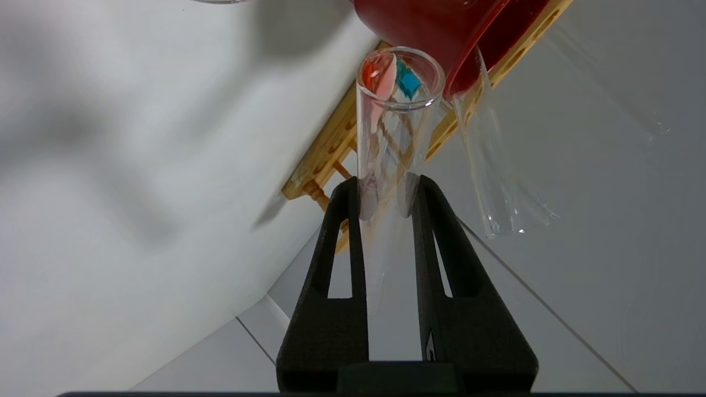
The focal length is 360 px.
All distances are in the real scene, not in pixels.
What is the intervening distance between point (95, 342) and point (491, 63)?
37.6cm

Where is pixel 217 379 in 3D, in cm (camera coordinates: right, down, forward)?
(-22.8, 29.0, 58.7)

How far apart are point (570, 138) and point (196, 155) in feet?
1.358

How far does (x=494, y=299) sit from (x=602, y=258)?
0.442 m

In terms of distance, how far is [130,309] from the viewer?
1.013 ft

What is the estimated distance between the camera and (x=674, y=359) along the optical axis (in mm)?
432

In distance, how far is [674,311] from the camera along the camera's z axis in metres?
0.420

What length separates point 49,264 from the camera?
0.628ft

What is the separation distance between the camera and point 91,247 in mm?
207

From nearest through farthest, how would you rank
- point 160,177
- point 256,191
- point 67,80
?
point 67,80 < point 160,177 < point 256,191

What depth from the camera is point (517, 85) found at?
1.443ft

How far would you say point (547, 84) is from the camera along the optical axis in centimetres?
42.5

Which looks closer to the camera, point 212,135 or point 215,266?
point 212,135

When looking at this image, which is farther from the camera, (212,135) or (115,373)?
(115,373)

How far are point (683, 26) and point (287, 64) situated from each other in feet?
1.343

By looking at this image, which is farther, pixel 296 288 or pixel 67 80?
pixel 296 288

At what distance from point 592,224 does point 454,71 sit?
38.7 cm

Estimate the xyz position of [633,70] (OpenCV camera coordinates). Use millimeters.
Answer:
(301, -143, 386)

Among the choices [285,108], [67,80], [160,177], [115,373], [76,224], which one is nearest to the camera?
[67,80]

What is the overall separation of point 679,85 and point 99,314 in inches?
22.95

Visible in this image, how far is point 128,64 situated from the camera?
0.140 meters

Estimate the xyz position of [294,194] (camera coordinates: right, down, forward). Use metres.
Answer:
(-0.062, -0.009, 0.365)

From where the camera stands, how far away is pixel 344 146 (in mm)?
362
